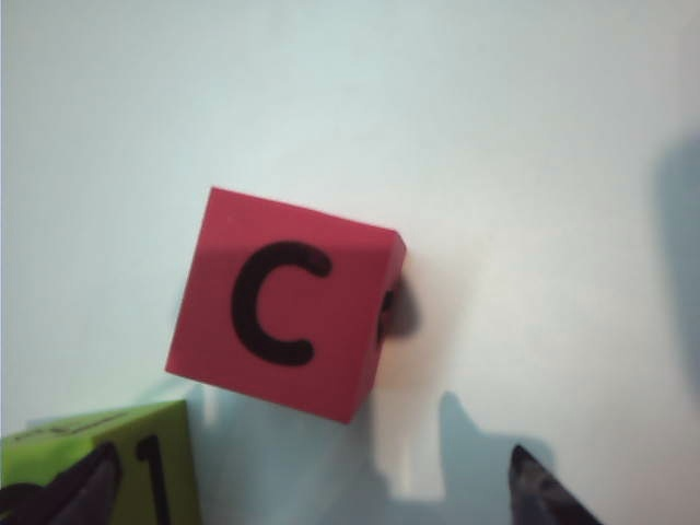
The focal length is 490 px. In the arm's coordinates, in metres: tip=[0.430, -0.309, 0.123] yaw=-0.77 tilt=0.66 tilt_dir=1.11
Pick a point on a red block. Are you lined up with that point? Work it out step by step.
Red block: pixel (286, 312)
Spot straight below the gripper: (381, 402)
Offset right in the image ≈ -0.016 m
Offset up in the image ≈ 0.029 m
Image right, in the arm's axes = (cos(yaw), sin(yaw)) = (cos(-0.77), sin(-0.77)) = (0.718, -0.696)
Image up, in the arm's axes = (-sin(yaw), cos(yaw)) = (0.696, 0.718)
Move = offset right × image right + offset up × image up = -0.016 × (0.718, -0.696) + 0.029 × (0.696, 0.718) = (0.009, 0.032) m
Target = tip + move = (0.430, -0.309) + (0.009, 0.032) = (0.439, -0.277) m
Length of the move = √(0.009² + 0.032²) = 0.033 m
Lined up (within 0.02 m)? 0.033 ≥ 0.02, so no
